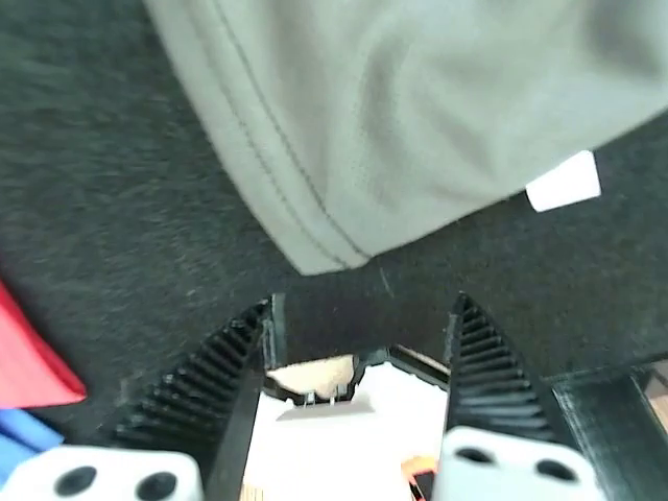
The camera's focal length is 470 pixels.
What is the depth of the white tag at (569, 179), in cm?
12.9
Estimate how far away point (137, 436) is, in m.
0.08
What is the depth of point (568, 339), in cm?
18.4
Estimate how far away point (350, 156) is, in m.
0.13
